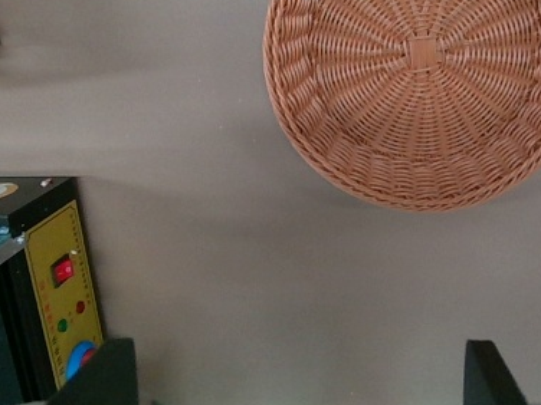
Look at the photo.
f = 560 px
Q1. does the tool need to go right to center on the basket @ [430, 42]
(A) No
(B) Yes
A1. B

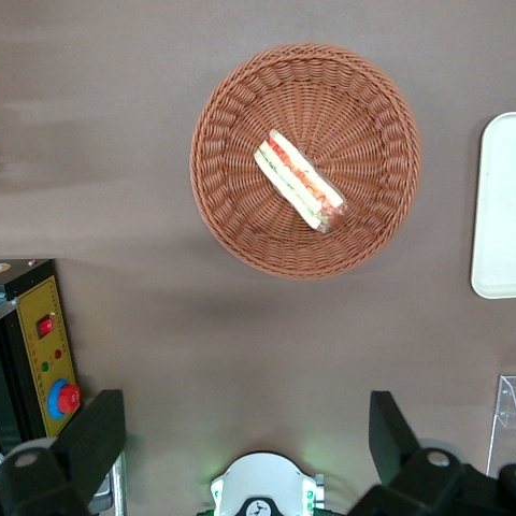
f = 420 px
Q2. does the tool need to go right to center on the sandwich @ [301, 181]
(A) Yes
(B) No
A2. A

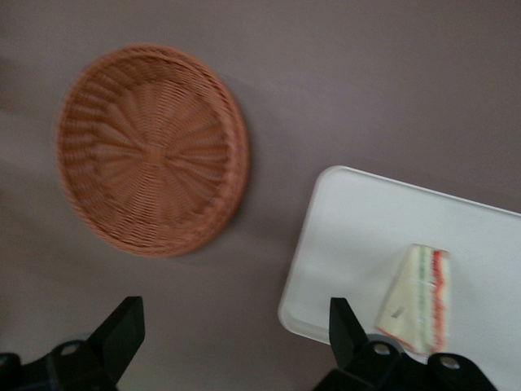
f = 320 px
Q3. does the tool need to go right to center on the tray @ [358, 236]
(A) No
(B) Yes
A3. B

